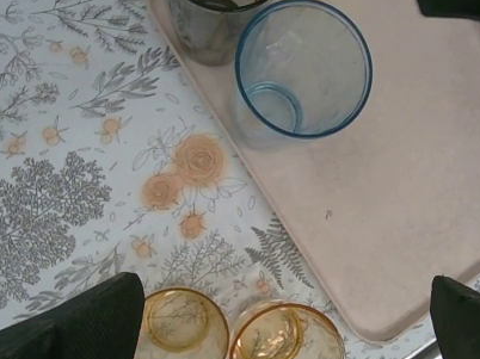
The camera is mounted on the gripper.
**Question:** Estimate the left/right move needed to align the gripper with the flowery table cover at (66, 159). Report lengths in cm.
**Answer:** 17.9cm to the left

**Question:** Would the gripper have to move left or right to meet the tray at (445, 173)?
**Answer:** Right

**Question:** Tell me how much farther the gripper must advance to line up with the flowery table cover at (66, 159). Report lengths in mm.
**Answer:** Around 203mm

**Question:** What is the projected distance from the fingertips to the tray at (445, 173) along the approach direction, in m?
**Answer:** Around 0.245m

